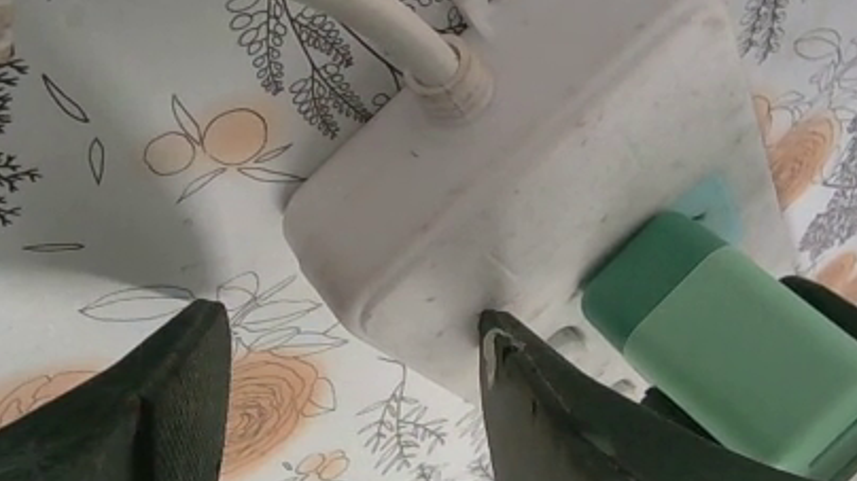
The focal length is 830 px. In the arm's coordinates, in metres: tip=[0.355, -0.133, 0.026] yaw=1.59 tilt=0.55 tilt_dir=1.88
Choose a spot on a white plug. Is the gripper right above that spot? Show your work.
White plug: at (429, 225)
Spot straight below the gripper: (351, 322)
Gap right in the image ≈ 0.008 m
Gap up in the image ≈ 0.026 m
Image right, in the arm's axes = (cos(yaw), sin(yaw)) = (cos(1.59), sin(1.59)) = (-0.019, 1.000)
Image up, in the arm's axes = (-sin(yaw), cos(yaw)) = (-1.000, -0.019)
Move = gap right · image right + gap up · image up = 0.008 · (-0.019, 1.000) + 0.026 · (-1.000, -0.019) = (-0.026, 0.008) m
Goal = tip + move = (0.355, -0.133) + (-0.026, 0.008) = (0.329, -0.125) m
Distance to move = √((-0.026)² + 0.008²) = 0.027 m
Lined up (within 0.02 m)? 0.027 ≥ 0.02, so no
